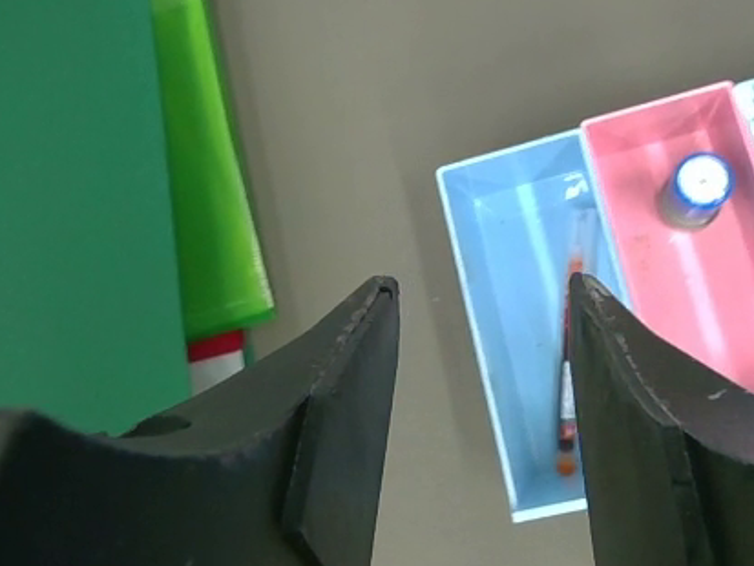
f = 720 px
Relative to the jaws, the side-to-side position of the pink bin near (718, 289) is 12.9 centimeters right.
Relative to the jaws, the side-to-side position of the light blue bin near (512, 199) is 1.8 centimeters right.
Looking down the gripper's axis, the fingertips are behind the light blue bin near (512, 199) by 18.3 centimeters.
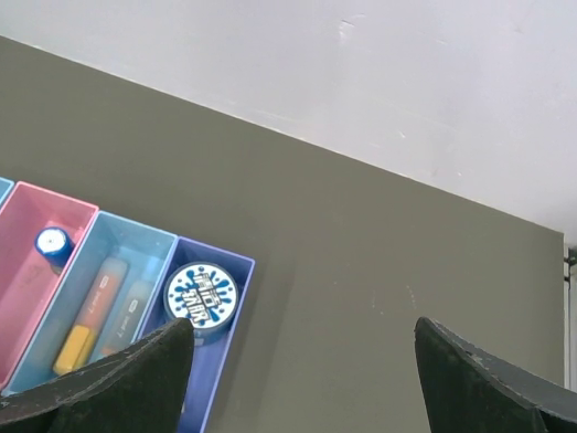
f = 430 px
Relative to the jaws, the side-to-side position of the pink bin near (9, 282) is 28.8 centimeters left.
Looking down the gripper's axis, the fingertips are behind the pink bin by 17.4 centimeters.
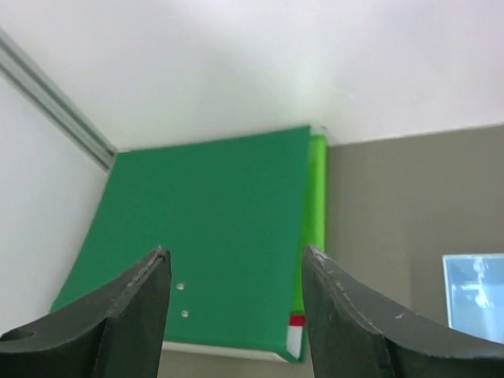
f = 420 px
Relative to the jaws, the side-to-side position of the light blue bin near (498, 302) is 26.1 centimeters right.
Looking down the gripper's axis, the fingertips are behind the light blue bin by 10.7 centimeters.
